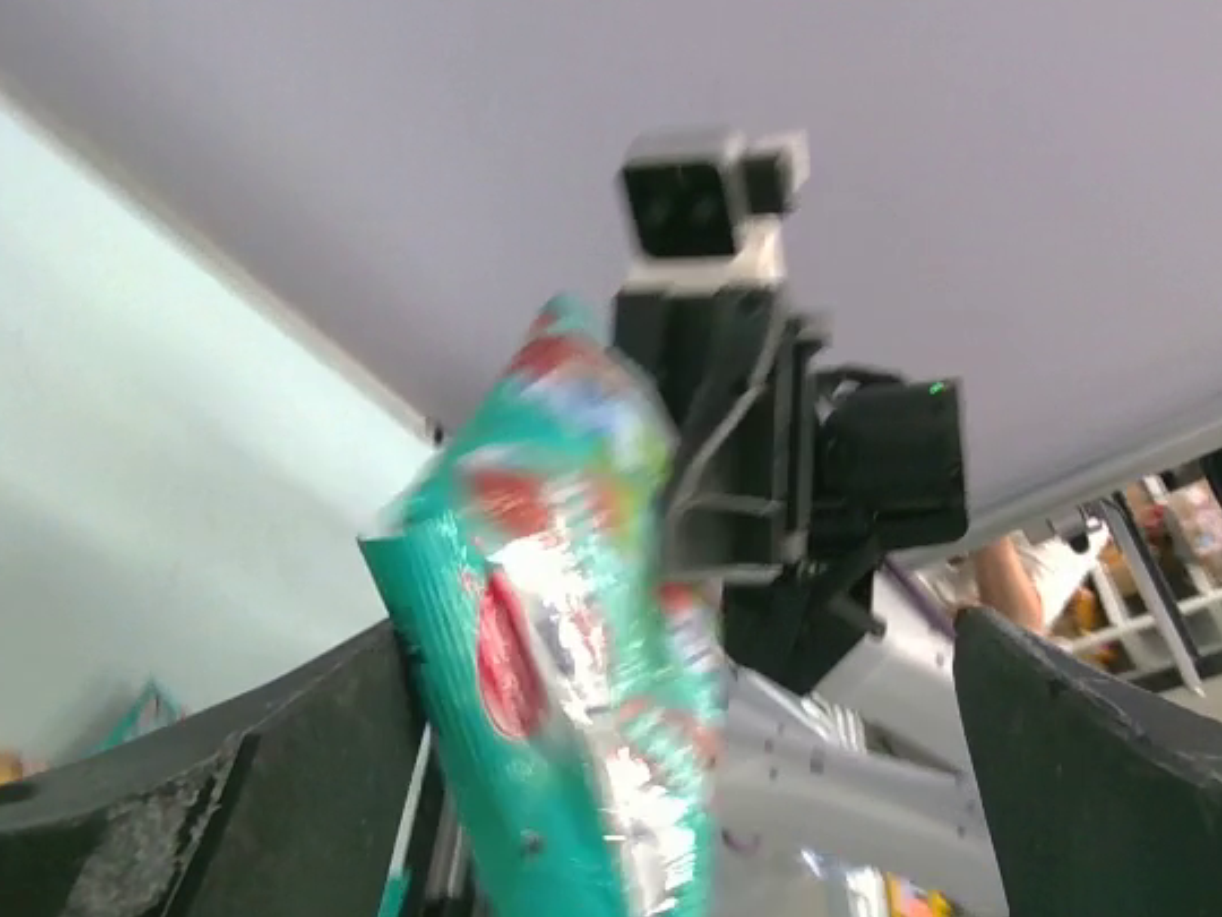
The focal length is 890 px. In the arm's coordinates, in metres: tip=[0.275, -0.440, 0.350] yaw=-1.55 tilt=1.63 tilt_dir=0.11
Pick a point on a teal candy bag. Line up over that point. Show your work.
Teal candy bag: at (569, 673)
Spot straight below the gripper: (555, 684)
Error right in the picture ≈ 0.004 m
Error up in the picture ≈ 0.005 m
Picture right, in the arm's axes = (cos(yaw), sin(yaw)) = (cos(-1.55), sin(-1.55)) = (0.021, -1.000)
Picture up, in the arm's axes = (-sin(yaw), cos(yaw)) = (1.000, 0.021)
Move = error right × picture right + error up × picture up = 0.004 × (0.021, -1.000) + 0.005 × (1.000, 0.021) = (0.005, -0.004) m
Target = tip + move = (0.275, -0.440) + (0.005, -0.004) = (0.280, -0.444) m
Length of the move = √(0.005² + (-0.004)²) = 0.006 m
Lined up already (within 0.02 m)? 0.006 < 0.02, so yes
